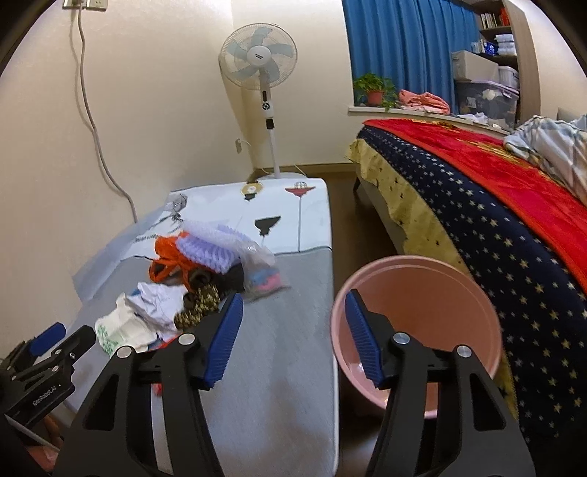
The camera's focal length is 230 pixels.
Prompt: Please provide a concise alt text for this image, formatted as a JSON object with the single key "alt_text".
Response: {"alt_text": "A room seen from above black gripper fingers, with crumpled cloths on a grey and white surface, a pink tub, a standing fan and a bed with a patterned cover."}

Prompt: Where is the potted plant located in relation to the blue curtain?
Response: In front of the curtain, on a ledge

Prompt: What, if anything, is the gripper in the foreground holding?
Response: The gripper does not appear to be holding anything.

Prompt: Check: the point at 290,330 nearer than 200 mm to camera? (yes/no)
Response: No

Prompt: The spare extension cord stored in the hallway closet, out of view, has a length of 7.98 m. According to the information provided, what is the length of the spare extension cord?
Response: 7.98 m

Prompt: how far apart the point at 290,330 and point 288,434
Tell me briefly.
Response: They're about 124 mm apart.

